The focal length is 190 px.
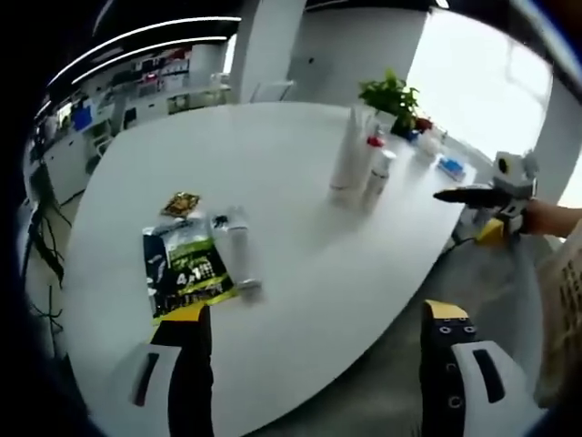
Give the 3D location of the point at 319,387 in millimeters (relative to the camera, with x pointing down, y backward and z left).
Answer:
(169, -147, -10)

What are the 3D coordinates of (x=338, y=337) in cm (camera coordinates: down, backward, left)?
(12.9, -19.2, -3.3)

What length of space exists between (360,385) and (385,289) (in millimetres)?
139

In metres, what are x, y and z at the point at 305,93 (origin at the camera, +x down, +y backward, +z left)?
(-2.207, -2.722, 0.082)

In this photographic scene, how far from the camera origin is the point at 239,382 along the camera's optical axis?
0.135 metres

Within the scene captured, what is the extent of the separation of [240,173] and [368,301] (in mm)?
345

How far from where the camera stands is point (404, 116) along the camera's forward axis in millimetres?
857

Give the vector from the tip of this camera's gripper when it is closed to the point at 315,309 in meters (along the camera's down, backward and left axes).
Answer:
(0.050, -0.090, -0.009)

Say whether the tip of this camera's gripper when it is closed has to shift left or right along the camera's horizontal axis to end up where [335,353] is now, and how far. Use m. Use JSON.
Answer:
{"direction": "right", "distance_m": 0.030}

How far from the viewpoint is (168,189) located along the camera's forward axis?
0.306 metres

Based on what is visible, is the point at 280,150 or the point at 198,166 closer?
the point at 198,166

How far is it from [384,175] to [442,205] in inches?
12.59

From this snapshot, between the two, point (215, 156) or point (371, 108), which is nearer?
point (371, 108)

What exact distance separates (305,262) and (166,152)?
49.8 centimetres

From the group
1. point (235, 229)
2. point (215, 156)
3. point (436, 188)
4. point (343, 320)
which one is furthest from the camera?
point (436, 188)

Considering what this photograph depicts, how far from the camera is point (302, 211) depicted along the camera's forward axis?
33.3cm

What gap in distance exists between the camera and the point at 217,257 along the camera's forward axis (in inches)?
9.19

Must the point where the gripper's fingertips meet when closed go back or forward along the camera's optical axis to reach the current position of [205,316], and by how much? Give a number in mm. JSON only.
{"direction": "back", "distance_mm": 34}

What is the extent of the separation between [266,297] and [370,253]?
17.2 centimetres

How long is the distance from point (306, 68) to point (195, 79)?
176.6cm

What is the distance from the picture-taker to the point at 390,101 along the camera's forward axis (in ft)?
2.654

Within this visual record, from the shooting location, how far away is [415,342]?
20.1 centimetres

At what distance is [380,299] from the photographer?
9.28 inches

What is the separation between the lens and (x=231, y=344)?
163 millimetres

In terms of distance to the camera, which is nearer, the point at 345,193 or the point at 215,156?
the point at 345,193

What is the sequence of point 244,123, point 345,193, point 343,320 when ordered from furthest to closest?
point 244,123 > point 345,193 > point 343,320

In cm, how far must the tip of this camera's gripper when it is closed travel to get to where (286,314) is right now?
9.8
